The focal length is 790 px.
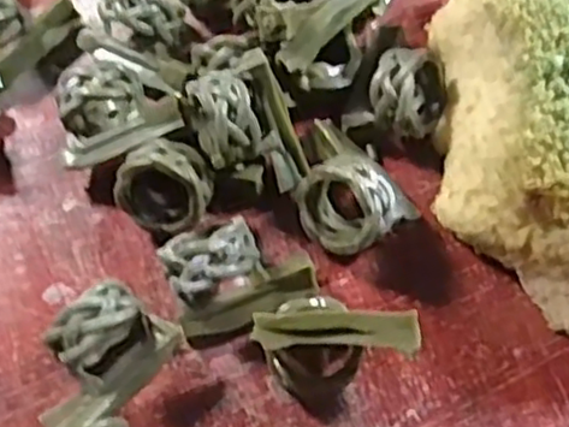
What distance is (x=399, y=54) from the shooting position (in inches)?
8.64

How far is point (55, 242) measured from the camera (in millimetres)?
219

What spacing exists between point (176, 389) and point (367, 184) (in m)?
0.072

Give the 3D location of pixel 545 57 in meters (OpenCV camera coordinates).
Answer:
(0.065, -0.039, 0.198)

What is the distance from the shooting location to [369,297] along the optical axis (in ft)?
0.702

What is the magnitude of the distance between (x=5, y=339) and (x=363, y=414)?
96mm

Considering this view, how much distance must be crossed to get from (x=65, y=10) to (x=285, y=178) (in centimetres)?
8.9

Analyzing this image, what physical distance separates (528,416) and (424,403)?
0.087ft

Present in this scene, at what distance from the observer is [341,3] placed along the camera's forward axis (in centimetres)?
22.2

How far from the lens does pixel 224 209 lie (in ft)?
0.734

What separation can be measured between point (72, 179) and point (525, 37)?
0.425 feet

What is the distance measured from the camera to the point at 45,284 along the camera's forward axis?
214 mm

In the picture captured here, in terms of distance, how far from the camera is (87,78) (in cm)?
21.5

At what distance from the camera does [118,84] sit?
0.709 ft

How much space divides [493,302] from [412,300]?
22mm

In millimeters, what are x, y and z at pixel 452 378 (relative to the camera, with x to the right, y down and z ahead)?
(43, 42, 205)

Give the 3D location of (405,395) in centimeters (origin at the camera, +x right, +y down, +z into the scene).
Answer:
(3.1, 4.6, 20.3)

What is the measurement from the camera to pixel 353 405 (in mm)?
202
